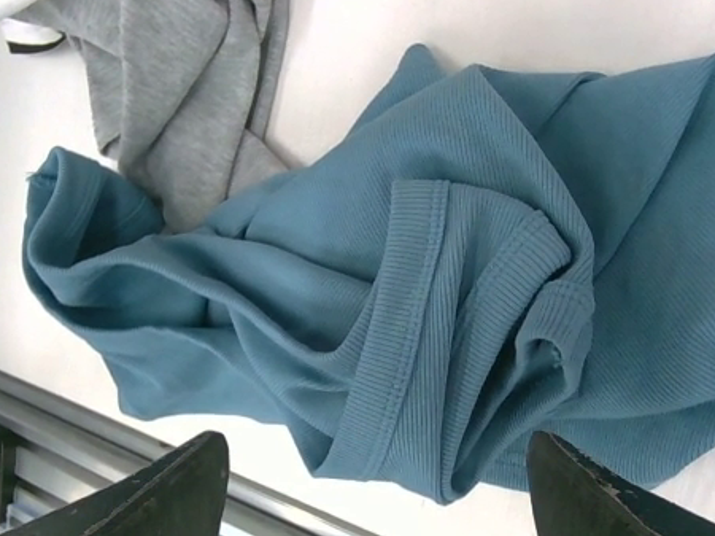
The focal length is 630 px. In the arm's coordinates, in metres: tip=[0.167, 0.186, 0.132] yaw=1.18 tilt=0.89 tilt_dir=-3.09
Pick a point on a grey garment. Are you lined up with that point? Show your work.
Grey garment: at (188, 66)
Spot straight below the gripper: (471, 401)
Offset right in the image ~ -0.139 m
Offset up in the image ~ 0.134 m
Image right, in the arm's axes = (cos(yaw), sin(yaw)) = (cos(1.18), sin(1.18)) = (0.381, 0.925)
Image up, in the arm's axes = (-sin(yaw), cos(yaw)) = (-0.925, 0.381)
Move = offset right * image right + offset up * image up = -0.139 * (0.381, 0.925) + 0.134 * (-0.925, 0.381) = (-0.177, -0.078) m
Goal = tip + move = (0.167, 0.186) + (-0.177, -0.078) = (-0.010, 0.108) m
Distance to move = sqrt((-0.177)**2 + (-0.078)**2) = 0.193 m
Lined up (within 0.02 m)? 0.193 >= 0.02, so no
